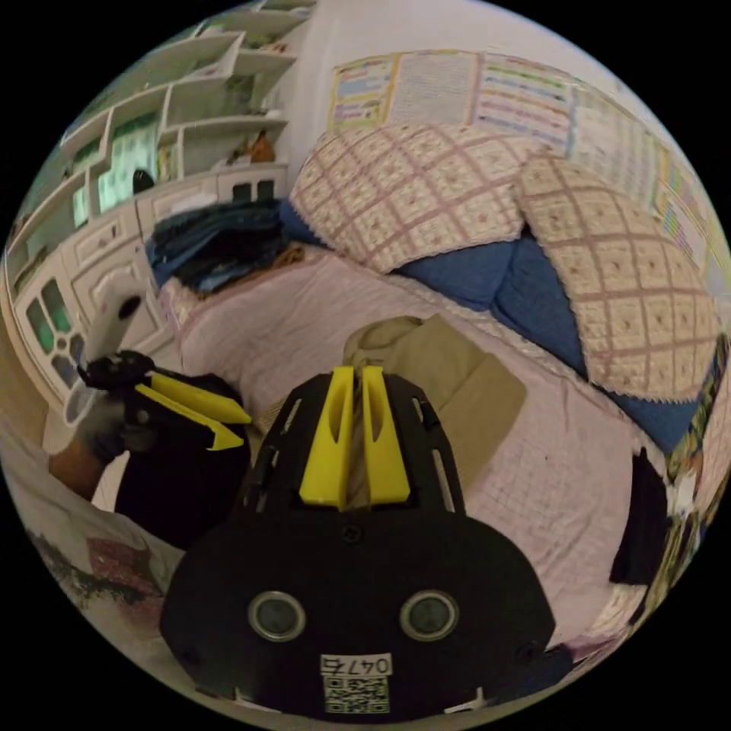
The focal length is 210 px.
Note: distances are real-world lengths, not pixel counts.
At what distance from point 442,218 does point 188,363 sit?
33.69 inches

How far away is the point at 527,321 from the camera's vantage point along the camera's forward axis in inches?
21.43

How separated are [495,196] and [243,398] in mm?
871

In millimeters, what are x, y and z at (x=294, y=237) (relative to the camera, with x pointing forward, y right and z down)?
(872, -355, -640)

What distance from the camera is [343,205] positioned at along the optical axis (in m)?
0.693

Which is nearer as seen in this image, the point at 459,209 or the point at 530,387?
the point at 530,387

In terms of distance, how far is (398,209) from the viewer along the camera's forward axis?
60.3cm

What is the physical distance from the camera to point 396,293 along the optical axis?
0.643 metres

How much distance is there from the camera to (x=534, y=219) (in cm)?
42.9

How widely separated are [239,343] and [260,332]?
2.25 inches

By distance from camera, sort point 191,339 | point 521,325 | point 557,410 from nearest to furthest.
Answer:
point 557,410 < point 191,339 < point 521,325

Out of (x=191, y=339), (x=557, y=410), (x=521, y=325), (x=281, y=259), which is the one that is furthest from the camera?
(x=281, y=259)

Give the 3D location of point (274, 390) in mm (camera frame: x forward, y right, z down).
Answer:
(372, -174, 34)

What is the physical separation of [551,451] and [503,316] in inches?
17.92

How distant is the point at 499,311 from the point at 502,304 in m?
0.024

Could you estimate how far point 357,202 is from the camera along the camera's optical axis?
2.174 ft

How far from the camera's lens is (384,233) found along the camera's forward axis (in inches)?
25.73

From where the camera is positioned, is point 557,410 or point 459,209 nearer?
point 557,410

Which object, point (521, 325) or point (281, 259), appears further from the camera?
point (281, 259)

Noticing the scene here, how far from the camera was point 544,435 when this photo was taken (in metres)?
0.345

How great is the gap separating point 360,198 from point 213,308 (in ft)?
2.119

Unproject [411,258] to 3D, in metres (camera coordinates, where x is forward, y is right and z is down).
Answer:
(0.642, 0.141, -0.372)

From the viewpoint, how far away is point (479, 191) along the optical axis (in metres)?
0.472
